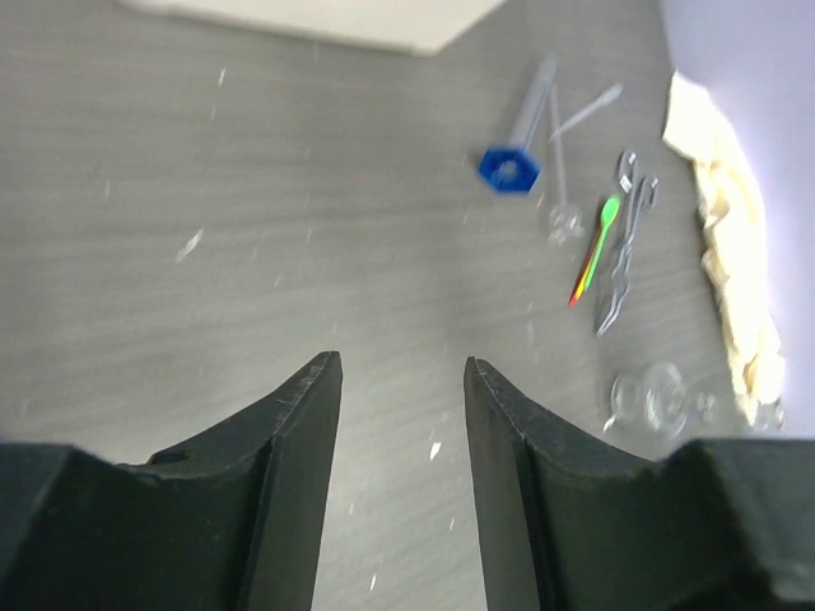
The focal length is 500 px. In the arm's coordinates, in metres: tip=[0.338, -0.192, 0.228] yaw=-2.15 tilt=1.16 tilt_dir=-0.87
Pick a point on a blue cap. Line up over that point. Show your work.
Blue cap: pixel (510, 169)
Going straight down, the gripper lands at: (225, 385)
Offset right in the image ≈ 0.226 m
Offset up in the image ≈ 0.198 m
Image right, in the arm's axes = (cos(yaw), sin(yaw)) = (cos(-2.15), sin(-2.15)) = (-0.547, -0.837)
Image up, in the arm's axes = (-sin(yaw), cos(yaw)) = (0.837, -0.547)
Move = offset right · image right + offset up · image up = 0.226 · (-0.547, -0.837) + 0.198 · (0.837, -0.547) = (0.042, -0.297) m
Target = tip + move = (0.338, -0.192) + (0.042, -0.297) = (0.380, -0.489) m
Length of the move = √(0.042² + (-0.297)²) = 0.300 m
Lined up already (within 0.02 m)? 0.300 ≥ 0.02, so no
